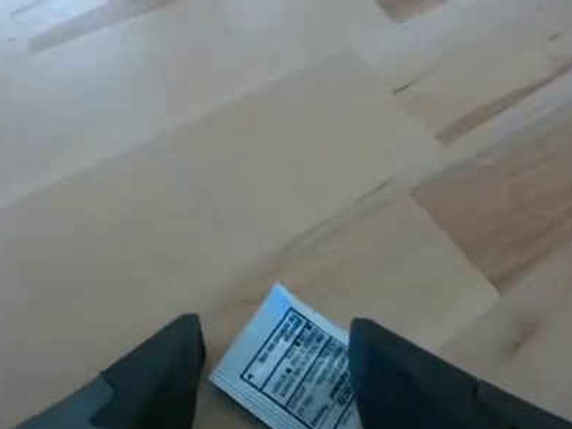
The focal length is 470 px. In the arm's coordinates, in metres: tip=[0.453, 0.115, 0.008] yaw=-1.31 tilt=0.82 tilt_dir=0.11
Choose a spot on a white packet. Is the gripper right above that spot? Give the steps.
White packet: at (281, 373)
Where the gripper would land: (272, 355)
Offset right in the picture ≈ 0.003 m
Offset up in the picture ≈ -0.005 m
Picture right, in the arm's axes = (cos(yaw), sin(yaw)) = (cos(-1.31), sin(-1.31)) = (0.258, -0.966)
Picture up, in the arm's axes = (-sin(yaw), cos(yaw)) = (0.966, 0.258)
Move = offset right × picture right + offset up × picture up = 0.003 × (0.258, -0.966) + (-0.005) × (0.966, 0.258) = (-0.004, -0.004) m
Target = tip + move = (0.453, 0.115) + (-0.004, -0.004) = (0.449, 0.111) m
Distance to move = √((-0.004)² + (-0.004)²) = 0.006 m
Lined up (within 0.02 m)? 0.006 < 0.02, so yes
